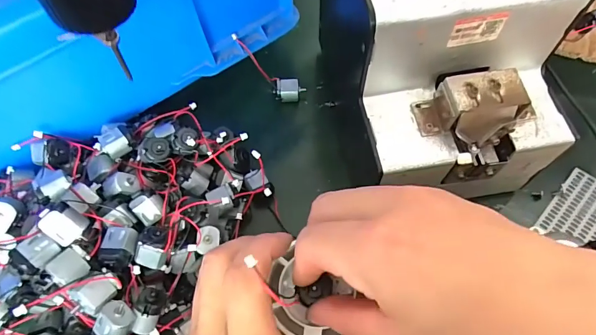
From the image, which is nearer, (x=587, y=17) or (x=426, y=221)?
(x=426, y=221)

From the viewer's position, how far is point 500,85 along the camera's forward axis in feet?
0.750

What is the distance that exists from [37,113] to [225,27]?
5.91 inches

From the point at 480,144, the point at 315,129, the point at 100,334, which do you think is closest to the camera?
the point at 100,334

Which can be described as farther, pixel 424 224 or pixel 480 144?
pixel 480 144

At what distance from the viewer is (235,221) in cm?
28.2

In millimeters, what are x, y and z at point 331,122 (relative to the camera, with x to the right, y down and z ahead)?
(30, -40, 350)

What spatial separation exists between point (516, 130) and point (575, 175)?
4.58 inches

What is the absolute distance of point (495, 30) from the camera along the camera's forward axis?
0.221m

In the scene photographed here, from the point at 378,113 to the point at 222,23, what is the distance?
0.494 ft

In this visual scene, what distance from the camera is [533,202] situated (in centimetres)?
31.1

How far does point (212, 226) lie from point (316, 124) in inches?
5.54

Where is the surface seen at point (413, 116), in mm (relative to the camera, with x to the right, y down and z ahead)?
(74, -33, 250)

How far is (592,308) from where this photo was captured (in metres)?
0.126

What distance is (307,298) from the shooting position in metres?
0.194

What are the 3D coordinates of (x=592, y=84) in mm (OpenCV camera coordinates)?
(274, -77, 367)

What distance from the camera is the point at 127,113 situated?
1.038 ft

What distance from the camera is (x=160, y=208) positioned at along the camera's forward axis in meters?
0.259

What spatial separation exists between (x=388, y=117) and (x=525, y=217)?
148 mm

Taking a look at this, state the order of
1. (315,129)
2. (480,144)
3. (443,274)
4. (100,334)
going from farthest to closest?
(315,129)
(480,144)
(100,334)
(443,274)

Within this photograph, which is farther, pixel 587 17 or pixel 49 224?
pixel 587 17

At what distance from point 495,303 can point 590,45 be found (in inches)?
13.86

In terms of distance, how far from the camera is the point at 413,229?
0.134 metres
